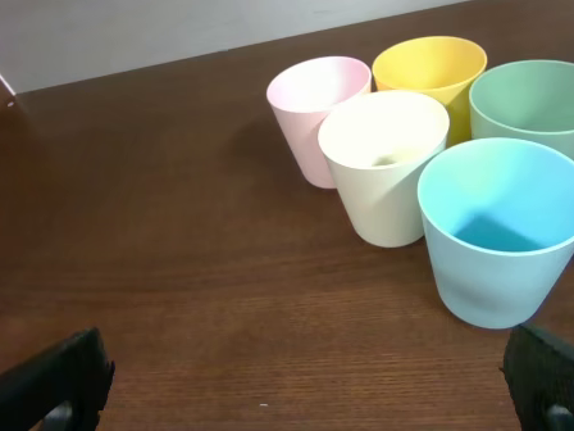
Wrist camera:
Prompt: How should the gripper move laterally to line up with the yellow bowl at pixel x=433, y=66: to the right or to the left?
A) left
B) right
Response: B

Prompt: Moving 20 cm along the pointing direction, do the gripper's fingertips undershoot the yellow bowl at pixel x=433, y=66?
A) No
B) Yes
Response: B

